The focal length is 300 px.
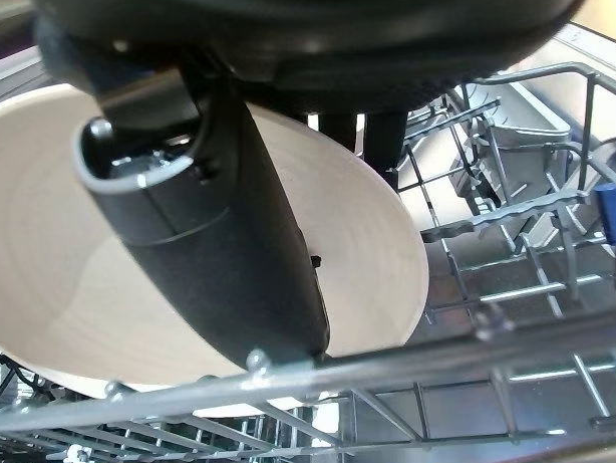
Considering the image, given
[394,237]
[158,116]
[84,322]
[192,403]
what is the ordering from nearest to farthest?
[158,116] < [192,403] < [394,237] < [84,322]

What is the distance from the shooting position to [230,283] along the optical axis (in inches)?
2.37

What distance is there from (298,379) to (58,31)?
0.221 feet

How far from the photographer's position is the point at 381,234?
0.108 metres

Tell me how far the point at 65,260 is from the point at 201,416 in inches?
3.50

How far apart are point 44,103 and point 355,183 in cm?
8.5

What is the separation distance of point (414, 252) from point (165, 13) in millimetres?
93

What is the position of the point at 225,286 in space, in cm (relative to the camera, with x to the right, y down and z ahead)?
(-1.7, 1.1, 6.0)

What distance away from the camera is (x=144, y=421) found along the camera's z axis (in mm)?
143

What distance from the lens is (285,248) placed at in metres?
0.064

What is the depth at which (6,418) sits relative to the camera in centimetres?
9.9

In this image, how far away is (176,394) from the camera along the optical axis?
0.073 metres

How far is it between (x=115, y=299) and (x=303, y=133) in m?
0.131

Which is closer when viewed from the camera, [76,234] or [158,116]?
[158,116]

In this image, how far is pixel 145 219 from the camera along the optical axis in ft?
0.167

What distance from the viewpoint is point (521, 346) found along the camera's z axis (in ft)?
0.144

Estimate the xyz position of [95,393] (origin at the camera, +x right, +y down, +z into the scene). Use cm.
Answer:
(-10.1, 7.7, 14.3)

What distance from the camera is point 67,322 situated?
14.4cm

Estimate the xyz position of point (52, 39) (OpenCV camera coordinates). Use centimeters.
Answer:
(-3.6, -2.7, 4.3)

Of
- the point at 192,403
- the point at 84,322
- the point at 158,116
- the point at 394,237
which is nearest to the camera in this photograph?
the point at 158,116

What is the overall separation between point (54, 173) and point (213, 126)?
3.40 inches

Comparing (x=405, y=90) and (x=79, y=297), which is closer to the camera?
(x=405, y=90)

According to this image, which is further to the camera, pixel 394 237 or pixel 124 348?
pixel 124 348
